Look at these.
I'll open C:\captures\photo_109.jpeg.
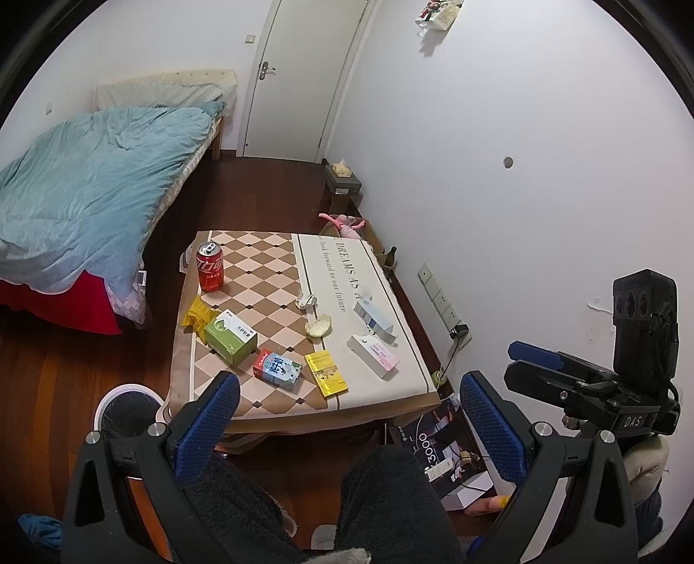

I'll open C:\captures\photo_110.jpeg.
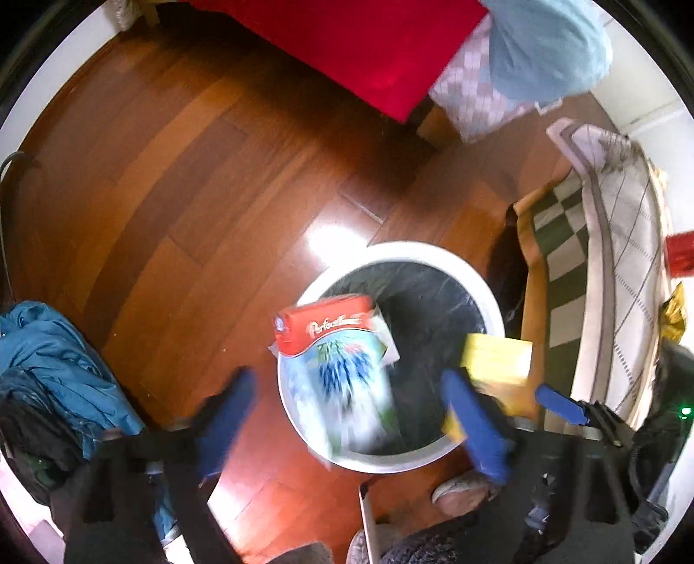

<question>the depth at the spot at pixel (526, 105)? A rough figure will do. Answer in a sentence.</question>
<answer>Its depth is about 28cm.</answer>
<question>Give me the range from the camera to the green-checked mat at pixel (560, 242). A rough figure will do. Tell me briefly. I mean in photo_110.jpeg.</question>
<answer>37cm or so.</answer>
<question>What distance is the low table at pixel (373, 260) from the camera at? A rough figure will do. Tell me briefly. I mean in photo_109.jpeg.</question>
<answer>Depth: 90cm.</answer>
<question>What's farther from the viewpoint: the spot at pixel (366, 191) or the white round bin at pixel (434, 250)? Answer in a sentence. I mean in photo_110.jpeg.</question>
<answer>The spot at pixel (366, 191) is more distant.</answer>
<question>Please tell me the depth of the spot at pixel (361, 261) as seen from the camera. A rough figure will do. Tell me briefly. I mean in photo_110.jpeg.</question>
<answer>25cm from the camera.</answer>
